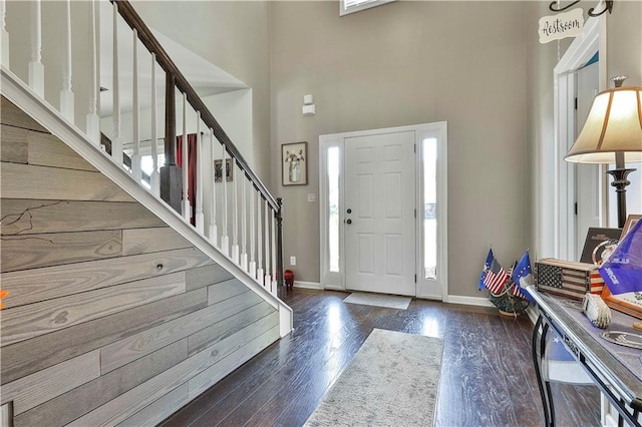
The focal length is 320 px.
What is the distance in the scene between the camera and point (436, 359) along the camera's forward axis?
2.22 metres

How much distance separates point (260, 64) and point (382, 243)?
283 cm

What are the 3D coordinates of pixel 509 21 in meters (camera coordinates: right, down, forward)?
(1.97, -2.01, 3.30)

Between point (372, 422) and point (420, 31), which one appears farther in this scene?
point (420, 31)

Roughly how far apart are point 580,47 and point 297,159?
9.92 ft

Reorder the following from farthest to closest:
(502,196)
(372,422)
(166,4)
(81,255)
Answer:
1. (502,196)
2. (166,4)
3. (372,422)
4. (81,255)

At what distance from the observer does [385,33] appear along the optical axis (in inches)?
150

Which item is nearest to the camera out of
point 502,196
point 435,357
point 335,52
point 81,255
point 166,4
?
point 81,255

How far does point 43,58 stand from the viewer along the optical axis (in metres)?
2.06

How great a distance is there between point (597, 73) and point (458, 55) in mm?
1568

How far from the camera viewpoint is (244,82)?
12.8 ft

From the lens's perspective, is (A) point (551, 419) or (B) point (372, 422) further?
(B) point (372, 422)

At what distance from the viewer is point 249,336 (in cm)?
224

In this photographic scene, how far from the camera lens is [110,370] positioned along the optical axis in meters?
1.35

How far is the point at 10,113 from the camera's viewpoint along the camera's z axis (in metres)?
1.04

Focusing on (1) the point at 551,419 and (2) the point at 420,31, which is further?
(2) the point at 420,31

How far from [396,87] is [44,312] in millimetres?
3734

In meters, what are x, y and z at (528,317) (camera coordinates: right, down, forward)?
(1.99, 1.00, 3.02)

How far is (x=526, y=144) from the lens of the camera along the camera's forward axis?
325cm

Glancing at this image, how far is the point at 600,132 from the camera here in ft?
3.58

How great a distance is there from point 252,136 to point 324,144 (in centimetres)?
94

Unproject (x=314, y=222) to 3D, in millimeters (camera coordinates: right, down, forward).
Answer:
(-87, 114, 4203)

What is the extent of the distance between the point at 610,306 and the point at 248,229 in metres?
3.60
